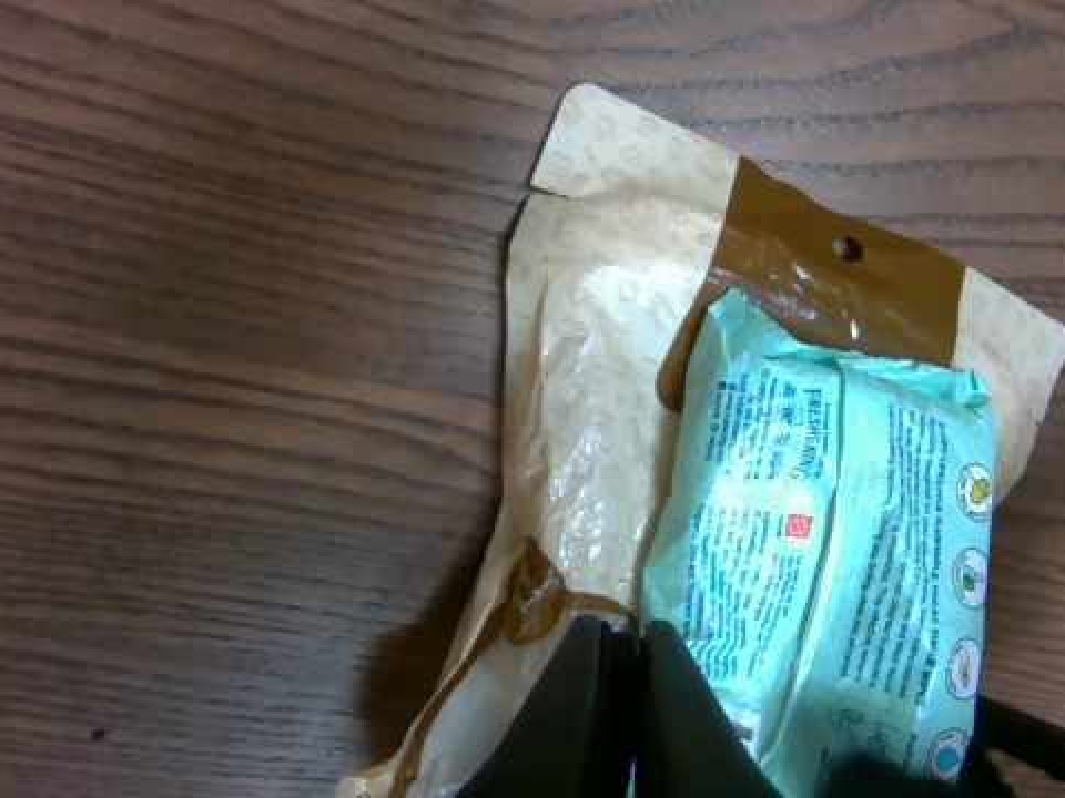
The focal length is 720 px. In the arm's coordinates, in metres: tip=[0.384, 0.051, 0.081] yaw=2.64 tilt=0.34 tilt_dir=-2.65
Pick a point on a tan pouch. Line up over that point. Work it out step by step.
Tan pouch: at (671, 224)
Going straight down, the gripper lands at: (562, 515)
Gap right in the picture ≈ 0.025 m
Gap up in the picture ≈ 0.062 m
Picture right, in the arm's axes = (cos(yaw), sin(yaw)) = (cos(2.64), sin(2.64)) = (-0.877, 0.481)
Picture up, in the arm's axes = (-sin(yaw), cos(yaw)) = (-0.481, -0.877)
Move = gap right * picture right + gap up * picture up = 0.025 * (-0.877, 0.481) + 0.062 * (-0.481, -0.877) = (-0.052, -0.042) m
New position = tip + move = (0.384, 0.051) + (-0.052, -0.042) = (0.332, 0.009) m
Length of the move = sqrt((-0.052)^2 + (-0.042)^2) = 0.067 m
Already lined up (within 0.02 m)? 0.067 >= 0.02, so no
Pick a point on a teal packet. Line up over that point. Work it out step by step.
Teal packet: at (819, 564)
Going straight down, the gripper lands at: (562, 515)
Gap right in the picture ≈ 0.053 m
Gap up in the picture ≈ -0.010 m
Picture right, in the arm's axes = (cos(yaw), sin(yaw)) = (cos(2.64), sin(2.64)) = (-0.877, 0.481)
Picture up, in the arm's axes = (-sin(yaw), cos(yaw)) = (-0.481, -0.877)
Move = gap right * picture right + gap up * picture up = 0.053 * (-0.877, 0.481) + (-0.010) * (-0.481, -0.877) = (-0.042, 0.034) m
New position = tip + move = (0.384, 0.051) + (-0.042, 0.034) = (0.342, 0.085) m
Length of the move = sqrt((-0.042)^2 + 0.034^2) = 0.054 m
Already lined up (within 0.02 m)? 0.054 >= 0.02, so no
